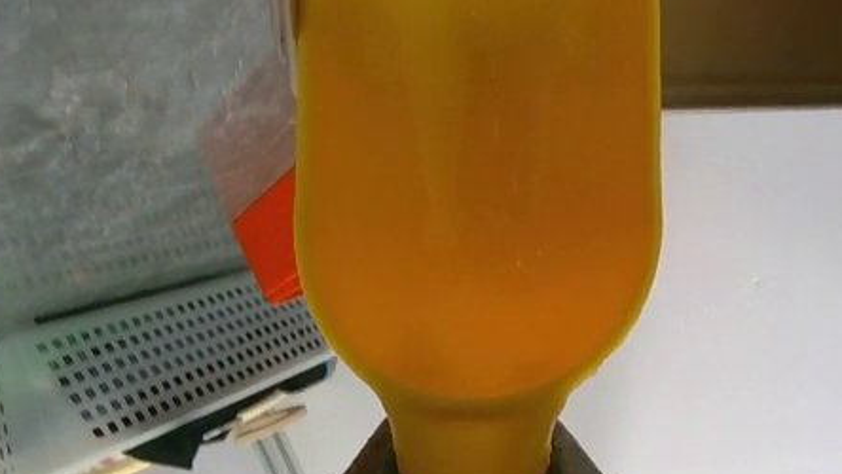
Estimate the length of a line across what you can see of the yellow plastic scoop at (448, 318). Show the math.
Real span ~ 4.6 cm
Edge pixels: (317, 318), (634, 318)
Apparent span = 634 - 317 = 317 px
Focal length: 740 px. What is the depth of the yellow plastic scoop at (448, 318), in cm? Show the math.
Distance = focal length * real span / apparent span = 740 * 4.6 / 317 = 10.7 cm
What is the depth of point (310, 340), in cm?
65.6
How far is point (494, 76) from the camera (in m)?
0.10
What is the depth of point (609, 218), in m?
0.11
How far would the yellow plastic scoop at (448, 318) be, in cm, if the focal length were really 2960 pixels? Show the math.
Distance = focal length * real span / apparent span = 2960 * 4.6 / 317 = 43.0 cm
